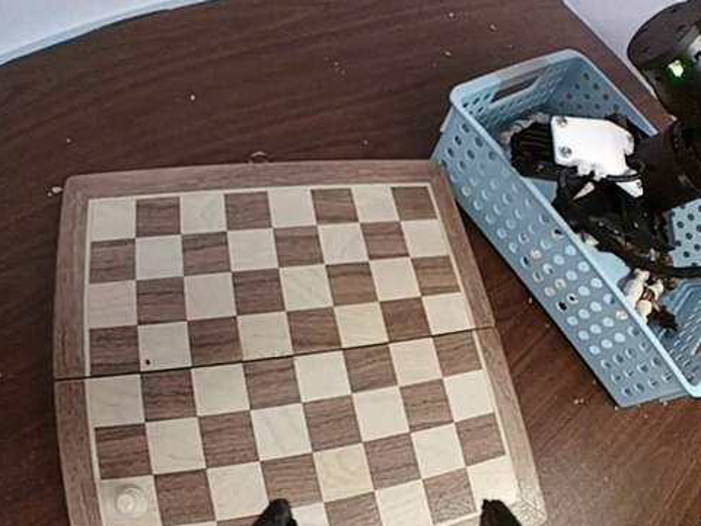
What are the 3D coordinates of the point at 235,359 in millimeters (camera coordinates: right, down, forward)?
(-68, 56, 280)

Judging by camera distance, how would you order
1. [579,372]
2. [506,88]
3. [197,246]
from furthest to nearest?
[506,88] > [579,372] > [197,246]

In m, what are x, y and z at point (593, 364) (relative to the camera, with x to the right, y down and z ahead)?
(0.194, 0.082, 0.354)

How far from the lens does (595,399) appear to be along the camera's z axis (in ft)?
1.16

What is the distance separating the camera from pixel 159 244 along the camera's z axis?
11.85 inches

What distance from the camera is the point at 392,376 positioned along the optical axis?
29.8cm

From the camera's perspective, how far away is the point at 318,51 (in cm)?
45.4

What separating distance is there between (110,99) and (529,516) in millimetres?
453

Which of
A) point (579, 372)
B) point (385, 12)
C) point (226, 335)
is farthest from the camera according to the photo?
point (385, 12)

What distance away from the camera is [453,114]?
353 mm

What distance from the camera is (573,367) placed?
36.1 centimetres

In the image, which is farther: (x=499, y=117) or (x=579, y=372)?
(x=499, y=117)

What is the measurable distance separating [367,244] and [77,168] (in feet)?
0.76

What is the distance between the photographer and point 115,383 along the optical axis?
0.838 ft

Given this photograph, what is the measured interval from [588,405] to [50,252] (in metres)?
0.42

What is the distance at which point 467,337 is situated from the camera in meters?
0.32

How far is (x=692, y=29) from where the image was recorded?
0.20m

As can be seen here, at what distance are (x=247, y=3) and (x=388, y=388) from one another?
1.361 feet

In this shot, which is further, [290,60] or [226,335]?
[290,60]

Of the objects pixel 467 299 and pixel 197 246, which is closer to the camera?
pixel 197 246

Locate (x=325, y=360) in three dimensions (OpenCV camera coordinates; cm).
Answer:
(-1.5, 5.9, 29.3)

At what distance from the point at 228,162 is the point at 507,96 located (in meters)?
0.25

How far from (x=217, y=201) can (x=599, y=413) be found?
334 millimetres
